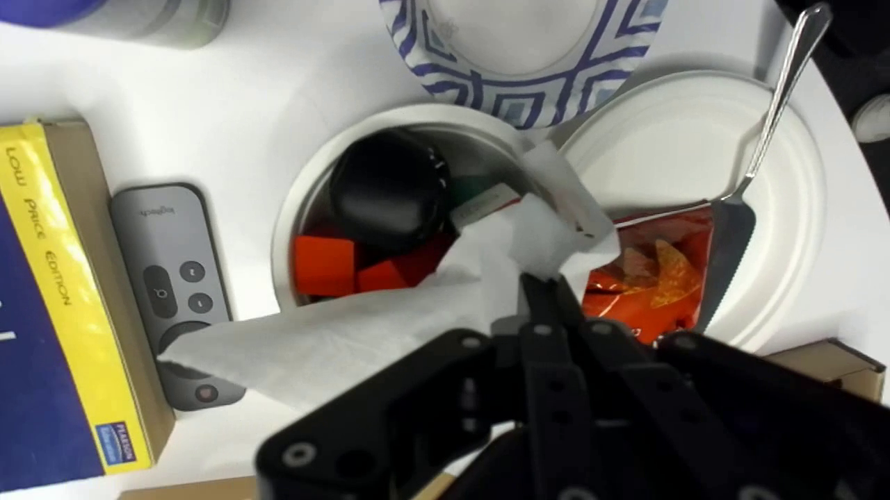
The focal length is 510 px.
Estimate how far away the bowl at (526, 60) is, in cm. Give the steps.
Real size ≈ 12.1 cm
Edge pixels: (407, 64), (638, 64)
Size in the image = 638 - 407 = 231 px
Depth = focal length * real size / size in the image = 510 * 12.1 / 231 = 26.7 cm
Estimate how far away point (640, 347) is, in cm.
12.3
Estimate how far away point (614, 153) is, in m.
0.317
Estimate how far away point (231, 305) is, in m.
0.304
